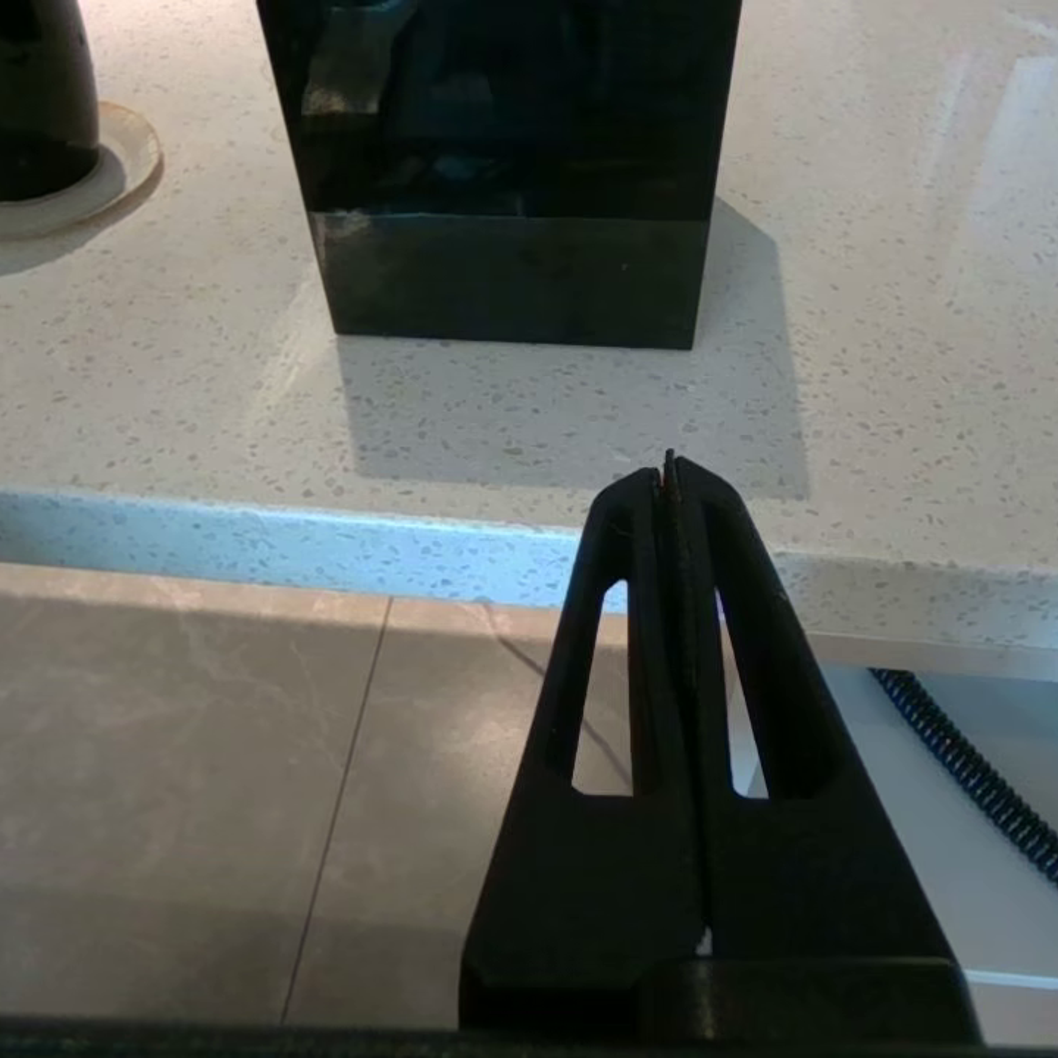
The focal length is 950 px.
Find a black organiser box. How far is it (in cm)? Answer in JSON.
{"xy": [501, 122], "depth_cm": 25.7}
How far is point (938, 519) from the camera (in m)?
0.27
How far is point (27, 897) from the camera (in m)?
0.94
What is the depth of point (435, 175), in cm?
27.1
